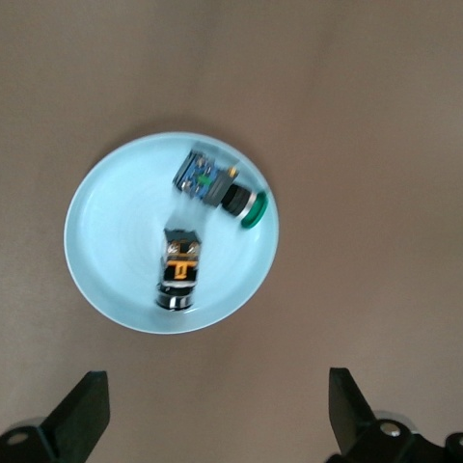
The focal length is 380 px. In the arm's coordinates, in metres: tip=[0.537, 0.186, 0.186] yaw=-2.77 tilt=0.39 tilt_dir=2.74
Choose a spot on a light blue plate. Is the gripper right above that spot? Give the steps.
Light blue plate: pixel (126, 200)
Going straight down, the gripper lands at: (175, 244)
Error right in the picture ~ -0.036 m
Error up in the picture ~ 0.035 m
Picture right, in the arm's axes = (cos(yaw), sin(yaw)) = (cos(-2.77), sin(-2.77)) = (-0.932, -0.363)
Picture up, in the arm's axes = (-sin(yaw), cos(yaw)) = (0.363, -0.932)
Move = error right * picture right + error up * picture up = -0.036 * (-0.932, -0.363) + 0.035 * (0.363, -0.932) = (0.046, -0.020) m
New position = tip + move = (0.537, 0.186) + (0.046, -0.020) = (0.583, 0.166) m
Distance to move = sqrt(0.046**2 + (-0.020)**2) = 0.050 m
Lined up (within 0.02 m)? 0.050 >= 0.02, so no
